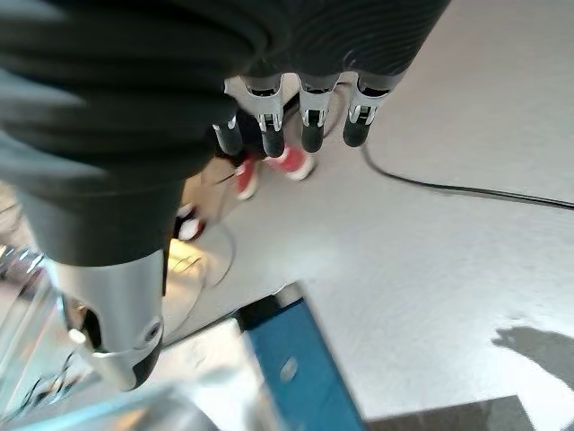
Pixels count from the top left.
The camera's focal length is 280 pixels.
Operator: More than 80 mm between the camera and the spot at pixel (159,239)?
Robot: Yes
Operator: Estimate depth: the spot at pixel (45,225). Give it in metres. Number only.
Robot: 0.080
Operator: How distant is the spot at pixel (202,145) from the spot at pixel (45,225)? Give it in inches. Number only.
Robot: 2.0
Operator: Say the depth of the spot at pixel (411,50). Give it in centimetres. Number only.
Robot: 10.1
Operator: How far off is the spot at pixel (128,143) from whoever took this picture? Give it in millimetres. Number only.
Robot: 69
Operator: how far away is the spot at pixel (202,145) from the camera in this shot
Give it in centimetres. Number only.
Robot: 8.9
